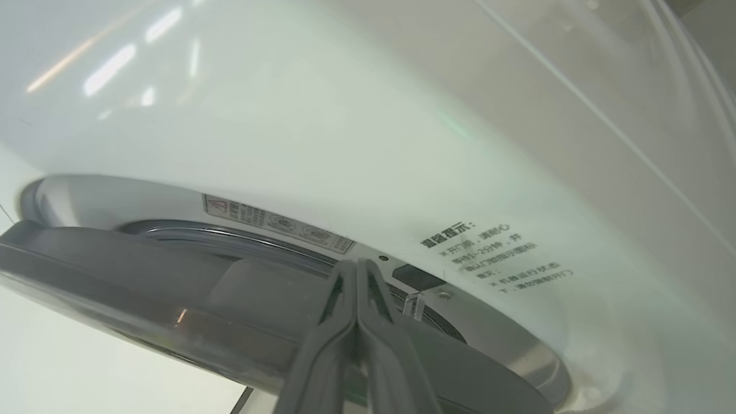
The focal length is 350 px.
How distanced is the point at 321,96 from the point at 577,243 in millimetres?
96

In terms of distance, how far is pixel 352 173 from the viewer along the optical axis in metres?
0.116

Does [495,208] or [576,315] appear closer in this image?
[495,208]

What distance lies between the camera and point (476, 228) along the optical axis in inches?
4.86

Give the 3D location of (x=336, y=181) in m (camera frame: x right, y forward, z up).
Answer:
(-0.011, 0.120, 0.009)

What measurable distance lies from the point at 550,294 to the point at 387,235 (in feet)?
0.234

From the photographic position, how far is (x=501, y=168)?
0.105 meters

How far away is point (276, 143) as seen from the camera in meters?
0.114

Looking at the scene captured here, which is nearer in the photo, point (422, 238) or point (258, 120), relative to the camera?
point (258, 120)

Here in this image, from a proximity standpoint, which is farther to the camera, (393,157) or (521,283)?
(521,283)

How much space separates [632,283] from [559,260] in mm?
28

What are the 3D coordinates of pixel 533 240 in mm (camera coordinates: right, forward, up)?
(57, 123, -12)

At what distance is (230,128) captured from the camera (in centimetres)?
11.2

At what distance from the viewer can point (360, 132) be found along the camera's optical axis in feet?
0.342

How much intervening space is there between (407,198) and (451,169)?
0.019m

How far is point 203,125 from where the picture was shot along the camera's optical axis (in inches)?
4.46

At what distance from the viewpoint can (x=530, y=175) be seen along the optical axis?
0.345ft
